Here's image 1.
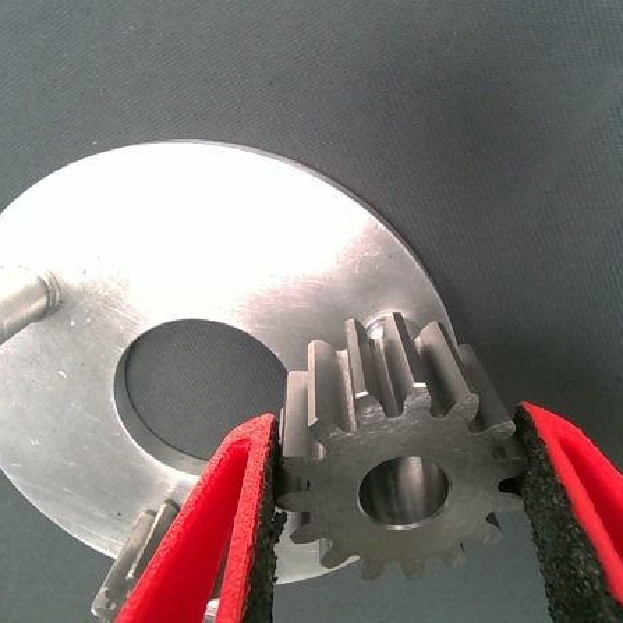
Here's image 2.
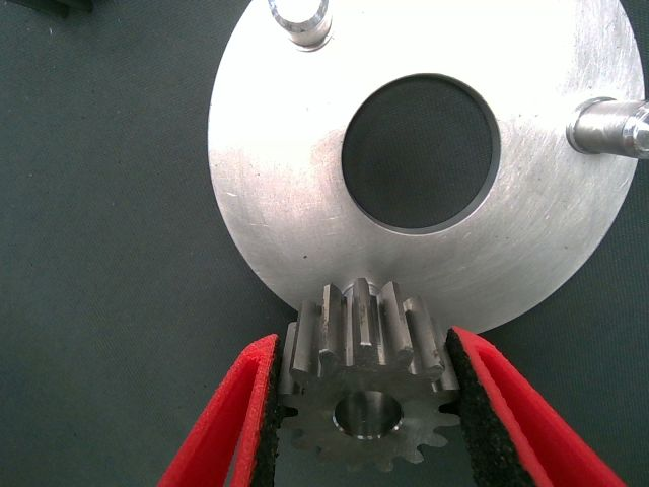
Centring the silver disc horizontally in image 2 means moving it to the left.
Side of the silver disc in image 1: left.
